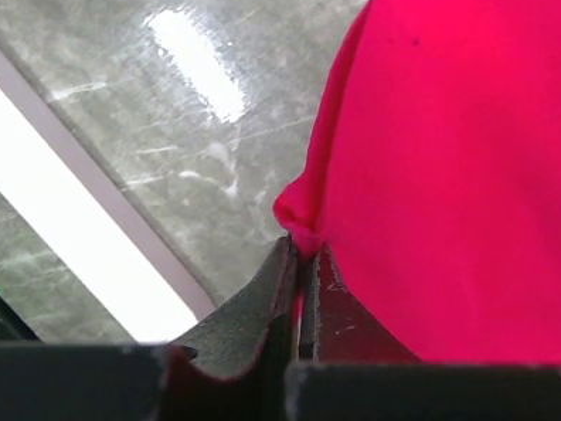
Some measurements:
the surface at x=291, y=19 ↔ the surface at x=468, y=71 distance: 0.07 m.
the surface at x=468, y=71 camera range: 0.20 m.
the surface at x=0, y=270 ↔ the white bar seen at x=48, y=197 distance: 0.06 m.
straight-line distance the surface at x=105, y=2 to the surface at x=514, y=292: 0.20 m.
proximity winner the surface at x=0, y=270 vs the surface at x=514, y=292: The surface at x=514, y=292.
